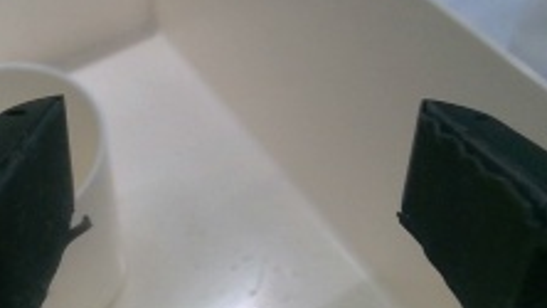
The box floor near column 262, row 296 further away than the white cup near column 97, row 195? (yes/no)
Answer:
Yes
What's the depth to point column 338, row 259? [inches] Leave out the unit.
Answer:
10.6
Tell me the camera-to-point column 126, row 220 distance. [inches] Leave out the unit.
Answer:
10.4
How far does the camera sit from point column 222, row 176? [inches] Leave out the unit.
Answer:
11.4
